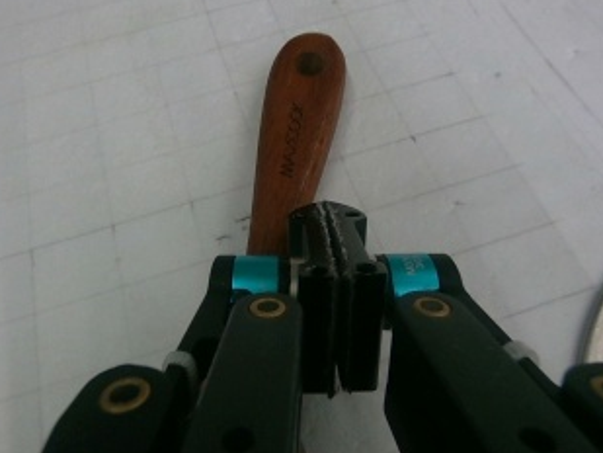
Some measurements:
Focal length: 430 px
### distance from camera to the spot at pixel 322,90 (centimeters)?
It's about 12.1 cm away.

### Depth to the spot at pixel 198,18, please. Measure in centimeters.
It's roughly 15.4 cm from the lens.

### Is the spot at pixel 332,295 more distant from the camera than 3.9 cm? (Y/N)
Y

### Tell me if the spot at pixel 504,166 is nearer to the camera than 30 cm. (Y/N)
Y

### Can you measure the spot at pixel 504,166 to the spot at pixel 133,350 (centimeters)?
Approximately 11.3 cm.

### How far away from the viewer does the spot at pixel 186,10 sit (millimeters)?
Depth: 156 mm.

